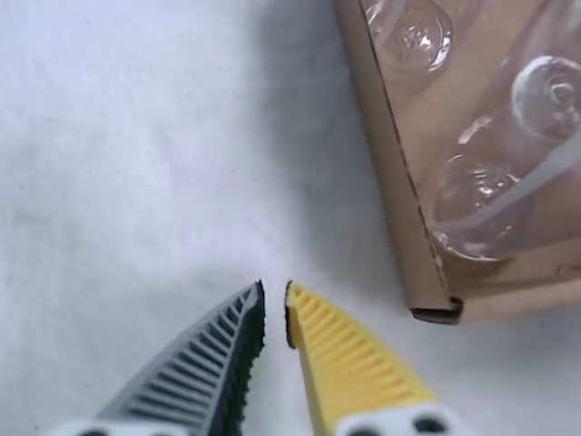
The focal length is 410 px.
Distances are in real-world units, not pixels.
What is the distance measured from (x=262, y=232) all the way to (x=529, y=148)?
0.111m

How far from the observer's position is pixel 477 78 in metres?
0.171

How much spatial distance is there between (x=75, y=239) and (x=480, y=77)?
0.179 metres

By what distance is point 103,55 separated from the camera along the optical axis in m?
0.185

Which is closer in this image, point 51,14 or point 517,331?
point 517,331

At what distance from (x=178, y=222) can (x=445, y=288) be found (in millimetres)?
105

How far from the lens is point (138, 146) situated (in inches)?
6.88

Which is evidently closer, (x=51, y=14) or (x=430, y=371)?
(x=430, y=371)

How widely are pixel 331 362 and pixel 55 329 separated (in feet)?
0.391

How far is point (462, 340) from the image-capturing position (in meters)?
0.155

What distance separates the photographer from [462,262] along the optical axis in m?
0.159

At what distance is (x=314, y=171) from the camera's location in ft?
0.555

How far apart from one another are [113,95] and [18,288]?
8.9 cm

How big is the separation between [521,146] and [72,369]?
195 mm

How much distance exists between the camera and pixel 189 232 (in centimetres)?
16.6

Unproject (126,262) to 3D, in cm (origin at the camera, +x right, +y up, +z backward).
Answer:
(-6.6, -1.7, -16.4)

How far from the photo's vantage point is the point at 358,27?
0.146 metres

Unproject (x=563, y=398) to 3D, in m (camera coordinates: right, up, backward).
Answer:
(0.100, -0.065, -0.149)

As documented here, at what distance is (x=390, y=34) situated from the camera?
172 mm

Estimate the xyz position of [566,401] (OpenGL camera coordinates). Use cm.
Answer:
(10.0, -6.7, -14.9)
